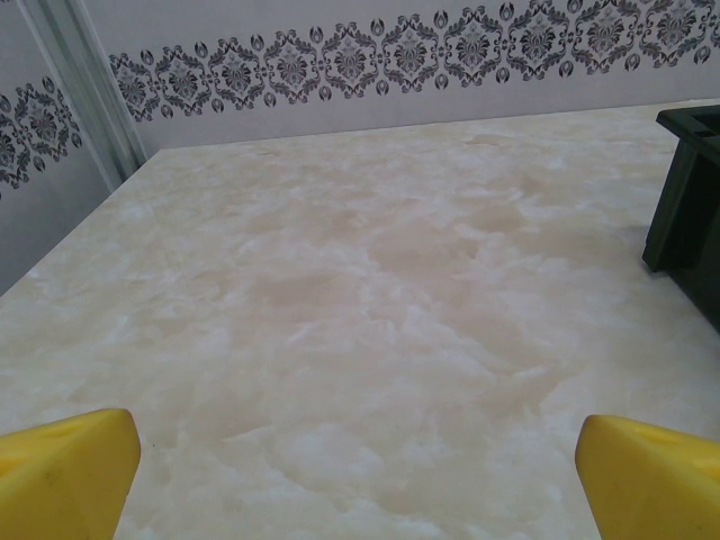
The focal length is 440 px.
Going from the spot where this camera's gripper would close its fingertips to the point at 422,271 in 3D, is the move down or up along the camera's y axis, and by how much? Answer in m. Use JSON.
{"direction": "up", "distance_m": 0.036}

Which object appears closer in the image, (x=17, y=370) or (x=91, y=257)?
(x=17, y=370)

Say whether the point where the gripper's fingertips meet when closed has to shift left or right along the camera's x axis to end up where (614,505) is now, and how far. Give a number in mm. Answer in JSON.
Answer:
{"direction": "right", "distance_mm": 48}

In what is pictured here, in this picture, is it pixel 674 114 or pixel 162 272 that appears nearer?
pixel 674 114

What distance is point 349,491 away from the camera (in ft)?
0.560

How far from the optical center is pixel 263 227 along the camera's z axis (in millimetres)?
341

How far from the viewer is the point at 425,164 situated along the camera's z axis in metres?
0.394

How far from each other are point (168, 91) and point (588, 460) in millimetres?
516

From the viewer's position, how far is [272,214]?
35.7 cm

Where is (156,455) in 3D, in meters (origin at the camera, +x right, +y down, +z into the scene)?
(-0.087, 0.080, 0.194)

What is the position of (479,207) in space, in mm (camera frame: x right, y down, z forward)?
(93, -48, 324)

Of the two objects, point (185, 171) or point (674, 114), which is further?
point (185, 171)

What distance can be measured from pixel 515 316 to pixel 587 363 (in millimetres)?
42

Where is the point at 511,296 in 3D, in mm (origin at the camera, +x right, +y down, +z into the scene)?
(88, 13, 245)

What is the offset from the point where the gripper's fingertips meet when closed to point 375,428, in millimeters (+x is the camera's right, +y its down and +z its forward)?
(9, 32, 98)

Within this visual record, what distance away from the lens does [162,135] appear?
0.507 metres

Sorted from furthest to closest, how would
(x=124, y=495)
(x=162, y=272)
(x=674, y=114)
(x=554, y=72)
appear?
(x=554, y=72), (x=162, y=272), (x=674, y=114), (x=124, y=495)

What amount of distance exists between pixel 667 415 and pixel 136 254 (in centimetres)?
33.9

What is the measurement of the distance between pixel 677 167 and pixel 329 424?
0.206 metres

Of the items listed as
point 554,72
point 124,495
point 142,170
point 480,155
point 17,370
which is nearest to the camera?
point 124,495

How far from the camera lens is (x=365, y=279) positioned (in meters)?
0.274

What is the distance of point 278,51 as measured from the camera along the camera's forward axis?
1.452 feet

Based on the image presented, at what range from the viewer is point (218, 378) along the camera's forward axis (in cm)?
22.5

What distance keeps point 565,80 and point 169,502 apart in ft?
1.560

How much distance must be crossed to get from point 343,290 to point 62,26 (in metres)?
0.404

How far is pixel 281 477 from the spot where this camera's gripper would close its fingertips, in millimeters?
102

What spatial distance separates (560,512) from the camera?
0.507 feet
